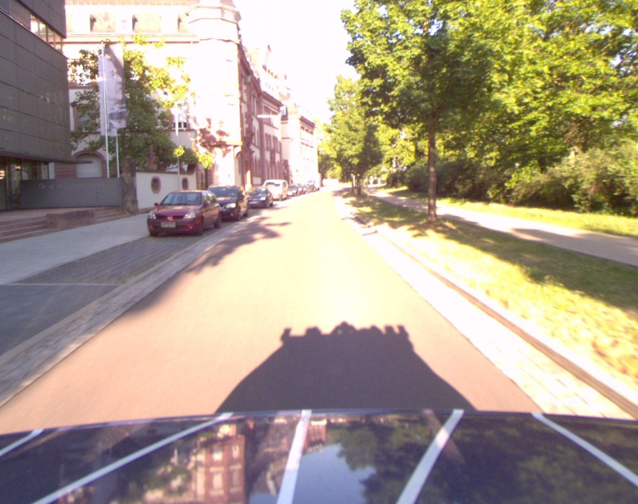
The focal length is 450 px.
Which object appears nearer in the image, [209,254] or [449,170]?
[209,254]

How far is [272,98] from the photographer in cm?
6787

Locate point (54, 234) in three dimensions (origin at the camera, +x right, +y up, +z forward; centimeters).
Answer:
(-923, 62, 1542)

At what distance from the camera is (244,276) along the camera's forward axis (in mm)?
8106

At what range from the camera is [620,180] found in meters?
11.8

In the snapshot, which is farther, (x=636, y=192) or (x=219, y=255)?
(x=636, y=192)

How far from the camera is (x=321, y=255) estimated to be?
9827 millimetres

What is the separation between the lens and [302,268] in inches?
338

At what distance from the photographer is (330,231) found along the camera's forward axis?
14.6 metres

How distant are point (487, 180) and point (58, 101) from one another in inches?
960

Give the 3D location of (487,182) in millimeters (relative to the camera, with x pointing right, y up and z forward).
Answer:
(7645, 3219, 20423)

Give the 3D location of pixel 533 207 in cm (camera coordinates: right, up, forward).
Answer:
(847, 179, 1787)

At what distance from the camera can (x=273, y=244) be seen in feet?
39.0

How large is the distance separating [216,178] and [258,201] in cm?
1270

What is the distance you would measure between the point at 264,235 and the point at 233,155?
1129 inches

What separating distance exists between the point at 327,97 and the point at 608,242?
28799 millimetres

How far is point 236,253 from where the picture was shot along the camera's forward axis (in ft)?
35.2

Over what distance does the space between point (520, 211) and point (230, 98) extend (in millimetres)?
30103

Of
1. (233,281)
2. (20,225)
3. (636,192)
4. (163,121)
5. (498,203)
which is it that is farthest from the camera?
(163,121)

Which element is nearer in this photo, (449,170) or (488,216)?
(488,216)

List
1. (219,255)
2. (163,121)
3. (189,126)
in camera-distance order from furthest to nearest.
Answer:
(189,126) → (163,121) → (219,255)

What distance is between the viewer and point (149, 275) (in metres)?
8.72

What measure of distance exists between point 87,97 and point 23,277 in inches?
1087
